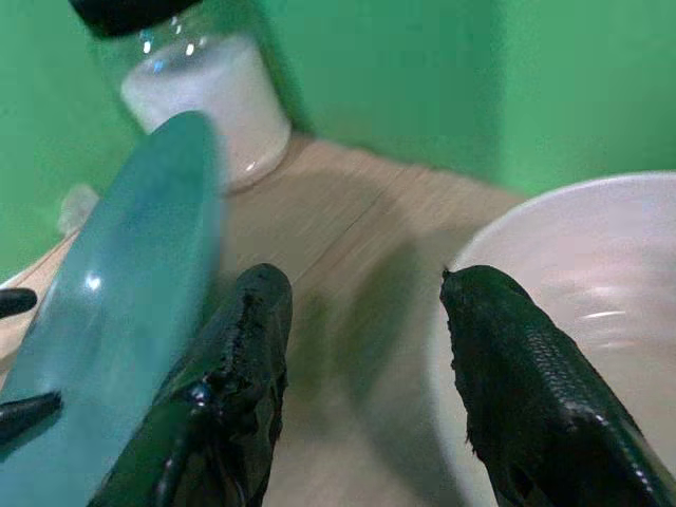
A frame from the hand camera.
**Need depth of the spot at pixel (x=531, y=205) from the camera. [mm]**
About 177 mm.

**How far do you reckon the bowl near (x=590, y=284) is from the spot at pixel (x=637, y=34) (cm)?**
About 10.2 cm.

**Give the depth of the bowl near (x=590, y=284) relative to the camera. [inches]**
About 7.4 in.

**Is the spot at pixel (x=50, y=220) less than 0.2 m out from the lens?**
No.

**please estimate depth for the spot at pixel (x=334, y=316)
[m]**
About 0.241 m.

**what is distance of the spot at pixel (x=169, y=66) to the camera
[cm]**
About 28.4 cm.

